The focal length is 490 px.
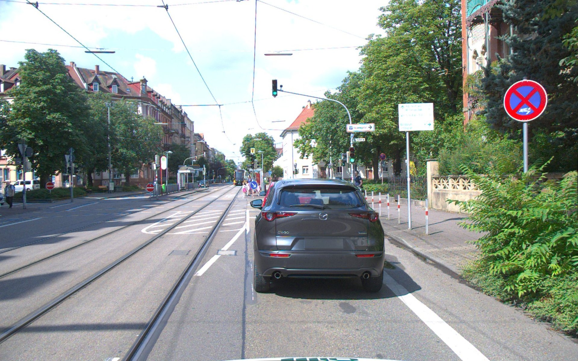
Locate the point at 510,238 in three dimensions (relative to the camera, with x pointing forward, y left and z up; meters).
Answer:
(6.45, -2.88, -0.77)

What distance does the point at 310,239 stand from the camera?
6146 mm

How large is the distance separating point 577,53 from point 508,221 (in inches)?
90.4

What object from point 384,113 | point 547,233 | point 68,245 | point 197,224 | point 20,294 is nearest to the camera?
point 547,233

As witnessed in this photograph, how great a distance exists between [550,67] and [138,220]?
48.6 ft

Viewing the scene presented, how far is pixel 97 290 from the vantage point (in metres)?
6.86

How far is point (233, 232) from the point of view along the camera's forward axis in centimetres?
1405

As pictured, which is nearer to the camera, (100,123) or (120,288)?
(120,288)

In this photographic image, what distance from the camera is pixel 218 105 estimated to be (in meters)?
29.0

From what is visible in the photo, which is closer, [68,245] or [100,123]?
[68,245]

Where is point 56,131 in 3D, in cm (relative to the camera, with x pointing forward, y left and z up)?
(4475, 2186, 407)

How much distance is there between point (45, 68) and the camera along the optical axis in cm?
4461

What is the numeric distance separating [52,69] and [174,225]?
35.7 meters

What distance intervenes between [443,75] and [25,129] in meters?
35.7

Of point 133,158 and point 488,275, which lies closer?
point 488,275

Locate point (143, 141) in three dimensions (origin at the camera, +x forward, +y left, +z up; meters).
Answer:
(67.75, 20.90, 4.77)

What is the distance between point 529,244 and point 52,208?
1282 inches

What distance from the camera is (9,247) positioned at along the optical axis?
11999mm

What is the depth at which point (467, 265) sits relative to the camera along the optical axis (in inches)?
320

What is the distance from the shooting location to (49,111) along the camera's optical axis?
44254mm

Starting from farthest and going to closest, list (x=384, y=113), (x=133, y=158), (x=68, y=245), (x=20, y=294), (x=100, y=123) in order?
(x=133, y=158) > (x=100, y=123) > (x=384, y=113) > (x=68, y=245) > (x=20, y=294)

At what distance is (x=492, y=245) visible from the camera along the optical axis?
682 centimetres

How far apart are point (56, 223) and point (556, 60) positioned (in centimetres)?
1812
